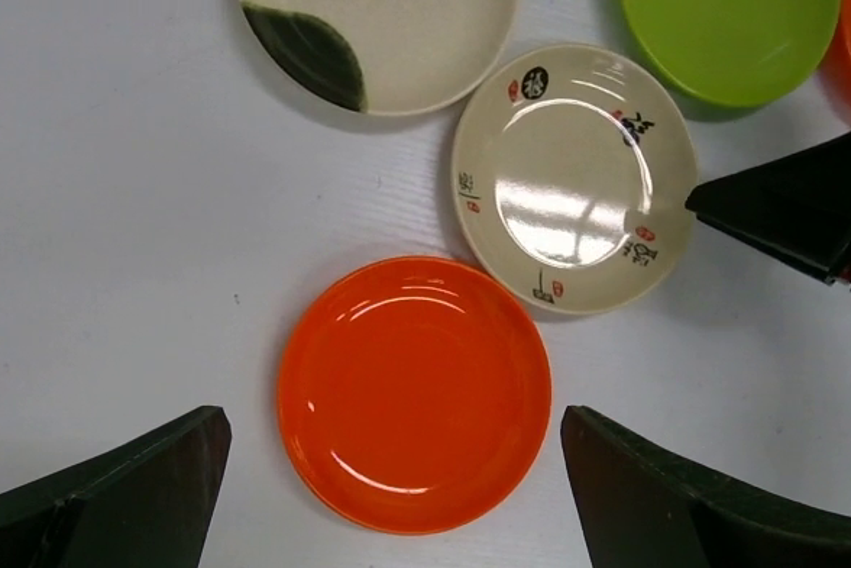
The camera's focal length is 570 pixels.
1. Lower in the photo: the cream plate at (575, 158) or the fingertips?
The fingertips.
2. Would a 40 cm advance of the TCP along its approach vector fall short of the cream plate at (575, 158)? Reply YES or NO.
NO.
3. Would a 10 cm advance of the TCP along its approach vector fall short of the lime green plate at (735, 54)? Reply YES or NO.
YES.
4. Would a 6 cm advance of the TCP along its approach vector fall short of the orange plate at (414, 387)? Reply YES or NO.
YES.
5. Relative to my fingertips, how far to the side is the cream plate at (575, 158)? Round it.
10 cm right.
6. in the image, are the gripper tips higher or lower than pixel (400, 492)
Higher.
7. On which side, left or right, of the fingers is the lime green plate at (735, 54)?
Right.
